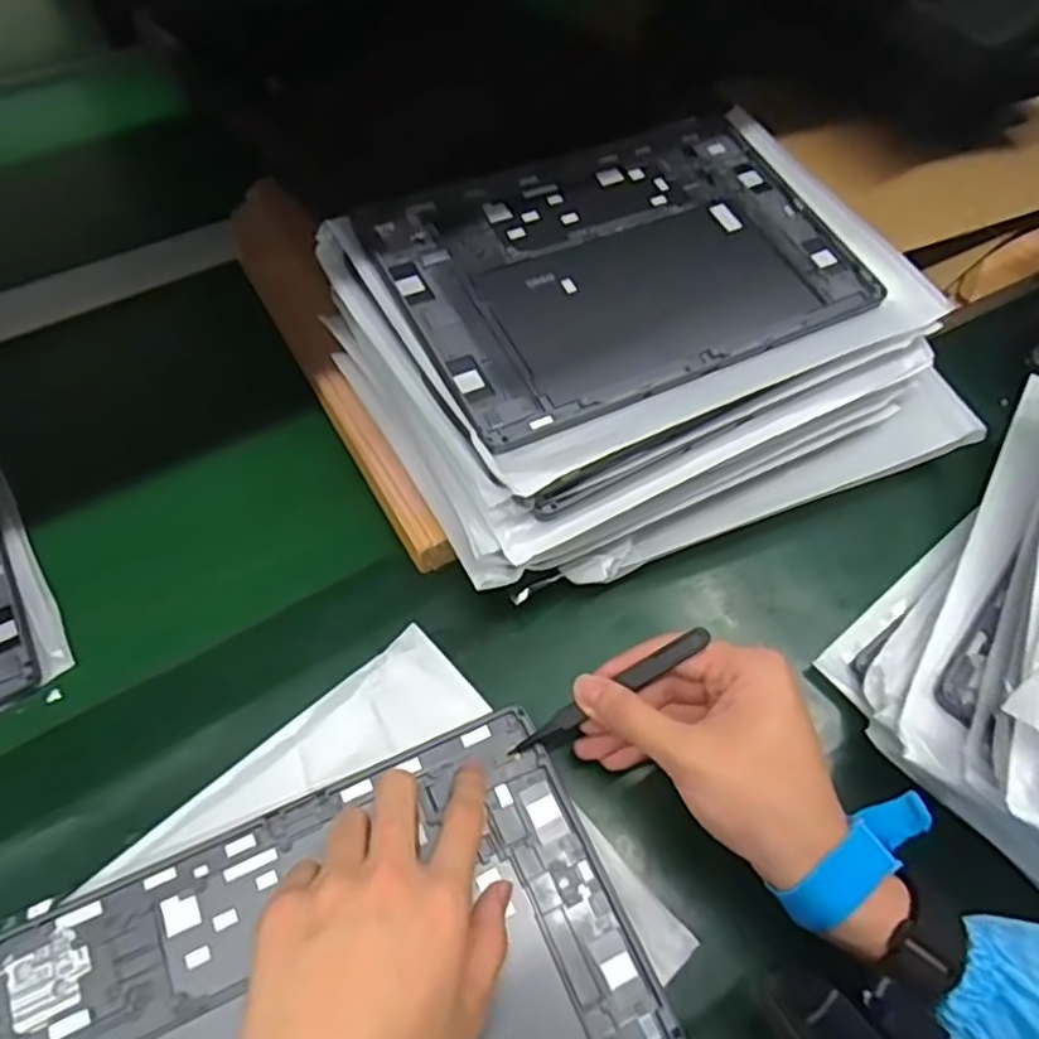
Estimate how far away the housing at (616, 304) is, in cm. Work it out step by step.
Edge pixels: (421, 349), (802, 200)
True size across the line of sight ≈ 22.7 cm
Size in pixels = √((802 - 421)² + (349 - 200)²) = 409 px
Focal length ≈ 780 px
Distance from the camera = focal length · true size / size in pixels = 780 · 22.7 / 409 = 43.3 cm
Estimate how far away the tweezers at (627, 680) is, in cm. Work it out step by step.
Edge pixels: (513, 756), (706, 629)
True size across the line of sight ≈ 10.9 cm
Size in pixels = √((706 - 513)² + (756 - 629)²) = 231 px
Distance from the camera = focal length · true size / size in pixels = 780 · 10.9 / 231 = 36.8 cm
